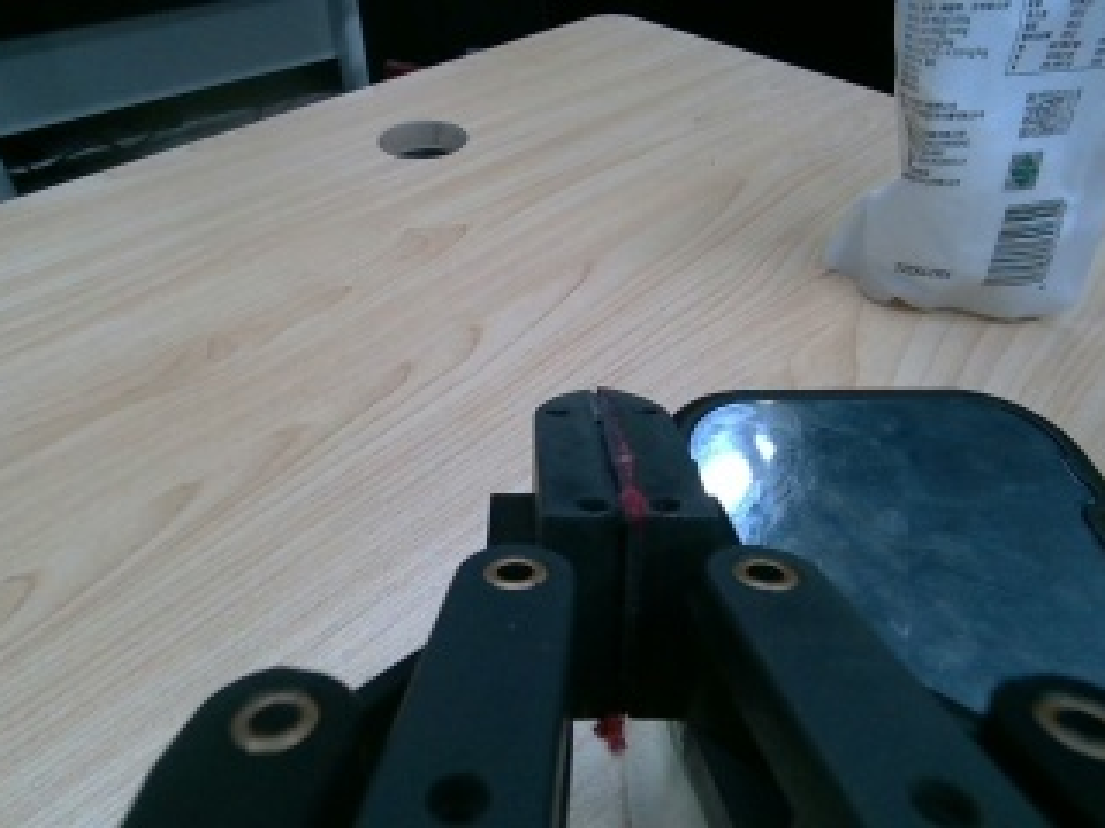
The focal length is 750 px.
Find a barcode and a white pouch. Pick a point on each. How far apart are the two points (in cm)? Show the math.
Barcode: at (1027, 239), depth ≈ 27.3 cm
White pouch: at (1027, 74), depth ≈ 24.2 cm
Offset in the image plane ≈ 5.1 cm
Depth offset = 27.3 - 24.2 = 3.1 cm
Straight-line distance = sqrt(offset in the image plane^2 + depth offset^2) = sqrt(5.1^2 + 3.1^2) = 6.0 cm
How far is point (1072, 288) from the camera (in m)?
0.290
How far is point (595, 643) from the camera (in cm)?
8.3
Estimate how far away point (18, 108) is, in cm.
130.8
